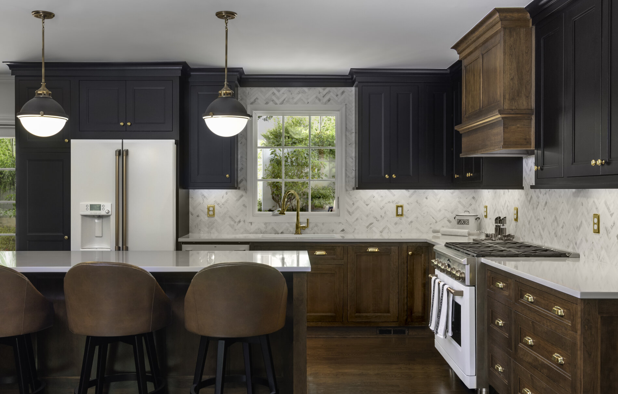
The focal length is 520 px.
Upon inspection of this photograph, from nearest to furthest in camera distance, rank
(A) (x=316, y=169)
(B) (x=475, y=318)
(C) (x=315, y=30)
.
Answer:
(B) (x=475, y=318) < (C) (x=315, y=30) < (A) (x=316, y=169)

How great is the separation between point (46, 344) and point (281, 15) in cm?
258

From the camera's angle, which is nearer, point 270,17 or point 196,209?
point 270,17

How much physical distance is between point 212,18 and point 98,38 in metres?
1.06

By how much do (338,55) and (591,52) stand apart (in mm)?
2287

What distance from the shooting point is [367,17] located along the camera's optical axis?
3.65 meters

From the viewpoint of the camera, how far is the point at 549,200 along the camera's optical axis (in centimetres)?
384

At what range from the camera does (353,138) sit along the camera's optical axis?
18.2 ft

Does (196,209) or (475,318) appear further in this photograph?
(196,209)

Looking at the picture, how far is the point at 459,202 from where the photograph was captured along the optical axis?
552 centimetres

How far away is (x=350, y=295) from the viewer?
4889 mm

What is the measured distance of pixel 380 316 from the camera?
489cm

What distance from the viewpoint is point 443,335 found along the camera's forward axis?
3.61 meters

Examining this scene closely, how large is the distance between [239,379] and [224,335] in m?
0.53

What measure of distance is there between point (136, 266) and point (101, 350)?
540mm

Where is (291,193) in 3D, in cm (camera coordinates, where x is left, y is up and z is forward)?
(19, 3, 548)

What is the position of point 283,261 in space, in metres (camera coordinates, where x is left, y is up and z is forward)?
(0.15, -0.37, 3.02)

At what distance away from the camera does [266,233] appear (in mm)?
5508

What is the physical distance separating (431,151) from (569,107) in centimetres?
224

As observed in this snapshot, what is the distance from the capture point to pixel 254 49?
446 centimetres

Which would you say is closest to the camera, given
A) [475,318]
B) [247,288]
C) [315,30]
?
[247,288]

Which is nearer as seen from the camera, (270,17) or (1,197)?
(270,17)

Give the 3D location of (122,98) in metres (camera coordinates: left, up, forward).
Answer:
(1.74, 0.92, 4.90)
